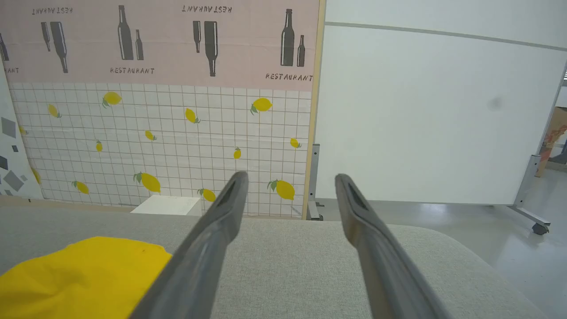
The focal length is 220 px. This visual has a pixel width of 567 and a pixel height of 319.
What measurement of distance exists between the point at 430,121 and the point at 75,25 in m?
1.491

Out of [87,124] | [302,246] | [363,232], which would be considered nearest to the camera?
[363,232]

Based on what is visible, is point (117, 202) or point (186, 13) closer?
point (186, 13)

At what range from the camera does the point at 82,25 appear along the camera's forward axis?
0.749 m

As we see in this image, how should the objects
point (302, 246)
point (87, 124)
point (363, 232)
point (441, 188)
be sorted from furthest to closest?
point (441, 188) → point (87, 124) → point (302, 246) → point (363, 232)

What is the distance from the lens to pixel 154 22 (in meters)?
0.745

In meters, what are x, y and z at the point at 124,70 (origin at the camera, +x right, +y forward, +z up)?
(-0.592, 0.796, 0.330)

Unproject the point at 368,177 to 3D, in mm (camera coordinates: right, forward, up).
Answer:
(428, 1097, -95)

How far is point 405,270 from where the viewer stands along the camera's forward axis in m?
0.061

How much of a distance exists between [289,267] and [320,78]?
83.8cm

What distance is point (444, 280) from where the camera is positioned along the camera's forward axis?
1.046 feet

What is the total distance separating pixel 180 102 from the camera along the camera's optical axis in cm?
82.8

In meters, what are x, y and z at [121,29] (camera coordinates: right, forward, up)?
(-0.579, 0.753, 0.463)

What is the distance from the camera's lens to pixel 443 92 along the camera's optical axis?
96.4cm

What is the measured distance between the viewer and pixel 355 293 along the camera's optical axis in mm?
280

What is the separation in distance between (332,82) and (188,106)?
60.9cm

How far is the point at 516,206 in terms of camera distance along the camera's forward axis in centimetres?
111.2

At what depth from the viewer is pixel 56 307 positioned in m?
0.167

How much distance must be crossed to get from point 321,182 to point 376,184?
0.278m

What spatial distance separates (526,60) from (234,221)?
1.449m

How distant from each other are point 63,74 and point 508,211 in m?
2.182

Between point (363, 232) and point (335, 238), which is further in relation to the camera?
point (335, 238)
